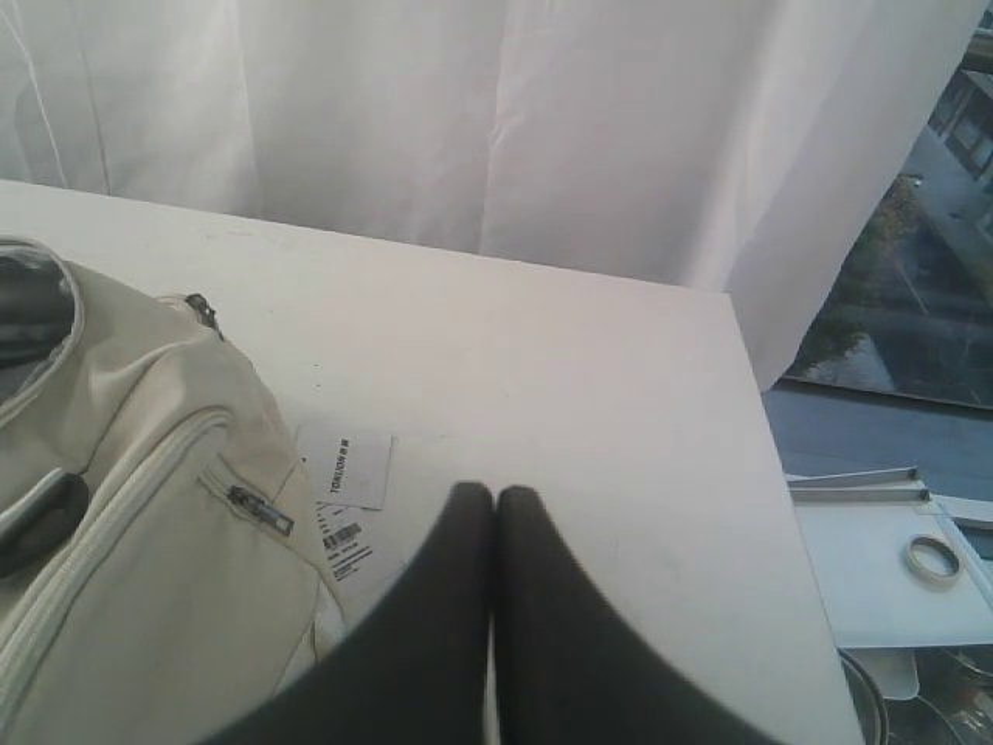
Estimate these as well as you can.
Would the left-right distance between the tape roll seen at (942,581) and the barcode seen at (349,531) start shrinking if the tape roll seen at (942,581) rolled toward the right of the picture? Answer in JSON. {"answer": "no"}
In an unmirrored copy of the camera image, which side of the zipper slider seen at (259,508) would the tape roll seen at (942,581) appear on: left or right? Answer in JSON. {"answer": "right"}
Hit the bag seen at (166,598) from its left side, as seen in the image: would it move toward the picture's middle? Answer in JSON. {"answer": "yes"}
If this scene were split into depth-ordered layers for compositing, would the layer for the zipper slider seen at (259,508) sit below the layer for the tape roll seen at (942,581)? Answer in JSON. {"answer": "no"}
